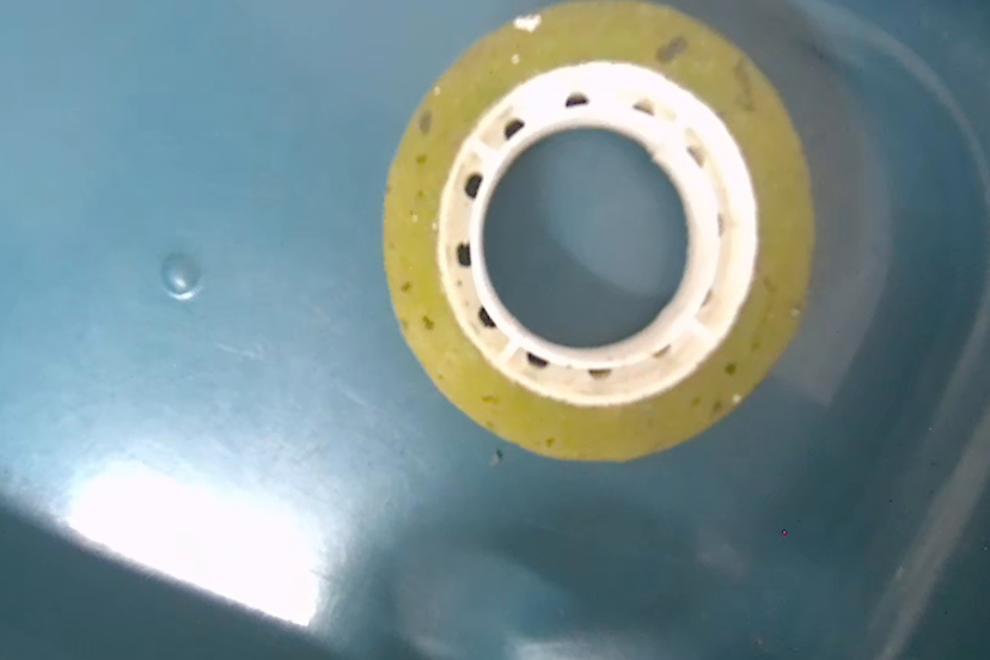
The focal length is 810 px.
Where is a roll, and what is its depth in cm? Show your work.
Position in the image: (619, 66)
Endpoints: (385, 230), (813, 230)
Apparent size = 813 - 385 = 428 px
Real size ~ 6.0 cm
Distance from the camera = focal length * real size / apparent size = 810 * 6.0 / 428 = 11.4 cm
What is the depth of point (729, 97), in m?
0.109
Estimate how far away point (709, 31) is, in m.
0.109
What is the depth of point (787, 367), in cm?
12.0
